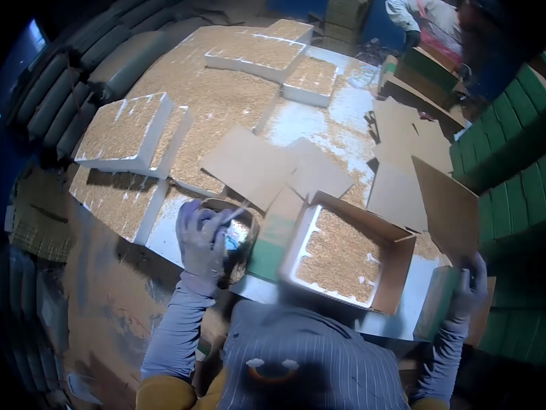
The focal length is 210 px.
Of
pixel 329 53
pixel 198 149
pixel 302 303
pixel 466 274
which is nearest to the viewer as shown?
pixel 466 274

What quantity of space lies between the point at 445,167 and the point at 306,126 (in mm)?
630

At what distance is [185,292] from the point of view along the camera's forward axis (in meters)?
0.310

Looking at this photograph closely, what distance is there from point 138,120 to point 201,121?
0.229 metres

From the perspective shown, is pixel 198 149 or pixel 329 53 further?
pixel 329 53

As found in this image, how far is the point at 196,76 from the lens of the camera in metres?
0.736

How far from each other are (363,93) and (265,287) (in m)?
0.898

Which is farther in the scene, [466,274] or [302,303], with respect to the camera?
[302,303]

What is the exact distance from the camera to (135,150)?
0.463 meters

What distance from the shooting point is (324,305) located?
50.5cm

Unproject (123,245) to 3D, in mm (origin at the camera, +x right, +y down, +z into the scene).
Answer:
(-1207, 310, 1339)

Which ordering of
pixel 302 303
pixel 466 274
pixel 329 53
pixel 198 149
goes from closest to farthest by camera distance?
pixel 466 274, pixel 302 303, pixel 198 149, pixel 329 53

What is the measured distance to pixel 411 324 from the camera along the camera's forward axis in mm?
504

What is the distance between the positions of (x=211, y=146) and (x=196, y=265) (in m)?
0.428

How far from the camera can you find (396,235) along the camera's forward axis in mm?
483

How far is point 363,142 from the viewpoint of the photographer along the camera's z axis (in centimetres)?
71.1

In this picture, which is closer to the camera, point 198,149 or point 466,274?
point 466,274

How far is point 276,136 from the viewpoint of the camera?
71.6 cm

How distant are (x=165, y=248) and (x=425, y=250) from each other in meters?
0.890

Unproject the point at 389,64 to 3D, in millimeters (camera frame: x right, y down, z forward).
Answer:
(522, -658, 691)

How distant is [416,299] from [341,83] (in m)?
0.934

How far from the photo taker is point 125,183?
60.1cm

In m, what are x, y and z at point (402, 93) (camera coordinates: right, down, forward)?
(0.549, -0.492, 0.685)
